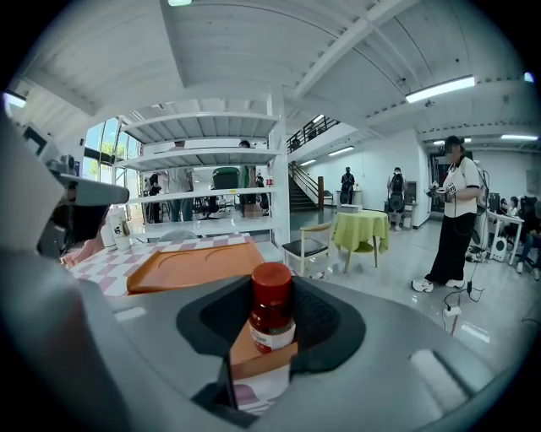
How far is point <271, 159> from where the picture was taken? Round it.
1.6 m

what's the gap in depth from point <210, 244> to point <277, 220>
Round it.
1.2 m

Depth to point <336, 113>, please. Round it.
2.1 m

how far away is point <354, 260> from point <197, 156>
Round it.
2.4 m

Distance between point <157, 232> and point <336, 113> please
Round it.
3.6 m

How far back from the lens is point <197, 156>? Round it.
1.2 m

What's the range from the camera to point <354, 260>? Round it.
1.6 m

